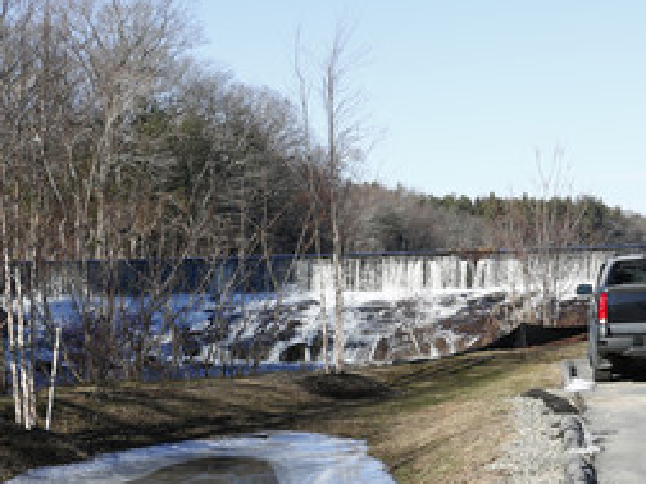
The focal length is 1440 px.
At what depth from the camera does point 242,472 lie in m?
19.7

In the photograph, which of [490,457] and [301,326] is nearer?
[490,457]

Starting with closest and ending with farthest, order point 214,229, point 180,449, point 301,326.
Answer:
1. point 180,449
2. point 214,229
3. point 301,326

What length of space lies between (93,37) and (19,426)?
35.0 meters

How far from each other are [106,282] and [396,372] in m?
7.27

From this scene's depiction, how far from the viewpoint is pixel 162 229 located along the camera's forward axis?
33294 millimetres

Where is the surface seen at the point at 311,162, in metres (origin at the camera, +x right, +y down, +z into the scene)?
(-0.32, -2.10, 38.35)

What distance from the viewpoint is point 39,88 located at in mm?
22500

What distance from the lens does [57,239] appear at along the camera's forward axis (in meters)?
25.7

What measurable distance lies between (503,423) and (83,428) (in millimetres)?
7475

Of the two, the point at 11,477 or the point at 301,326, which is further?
the point at 301,326

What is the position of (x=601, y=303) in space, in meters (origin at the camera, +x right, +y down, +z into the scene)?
(3.77, 0.85, 20.00)

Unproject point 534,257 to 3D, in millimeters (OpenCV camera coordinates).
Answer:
(7003, 535, 48746)

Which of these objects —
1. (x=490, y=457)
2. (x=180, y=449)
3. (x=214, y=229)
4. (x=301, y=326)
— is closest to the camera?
(x=490, y=457)

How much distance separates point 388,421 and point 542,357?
8.77m

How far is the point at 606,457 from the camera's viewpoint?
1412cm

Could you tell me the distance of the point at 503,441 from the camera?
1685 cm

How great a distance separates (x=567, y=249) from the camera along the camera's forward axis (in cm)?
5064

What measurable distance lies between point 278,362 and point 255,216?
1840 centimetres

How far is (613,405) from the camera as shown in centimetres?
1838

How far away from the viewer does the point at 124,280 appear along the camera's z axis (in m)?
35.1

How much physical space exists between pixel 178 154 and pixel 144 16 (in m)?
6.42
